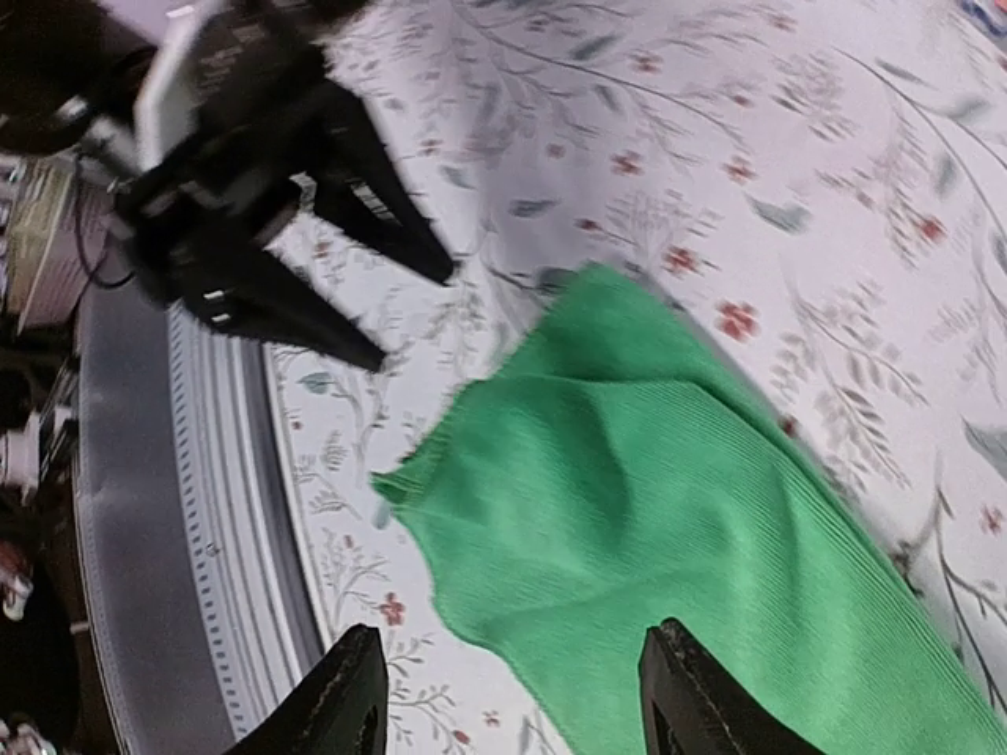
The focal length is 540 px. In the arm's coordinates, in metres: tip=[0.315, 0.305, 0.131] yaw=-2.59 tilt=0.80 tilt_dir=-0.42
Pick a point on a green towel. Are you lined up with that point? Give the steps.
Green towel: at (603, 491)
Where the gripper would land, going straight down: (662, 558)
Gap right in the picture ~ -0.019 m
Gap up in the picture ~ 0.027 m
Picture right, in the arm's axes = (cos(yaw), sin(yaw)) = (cos(-2.59), sin(-2.59)) = (-0.852, -0.524)
Picture up, in the arm's axes = (-sin(yaw), cos(yaw)) = (0.524, -0.852)
Move = gap right * picture right + gap up * picture up = -0.019 * (-0.852, -0.524) + 0.027 * (0.524, -0.852) = (0.030, -0.013) m
Goal = tip + move = (0.315, 0.305) + (0.030, -0.013) = (0.345, 0.292) m
Distance to move = sqrt(0.030**2 + (-0.013)**2) = 0.033 m
Lined up (within 0.02 m)? 0.033 >= 0.02, so no
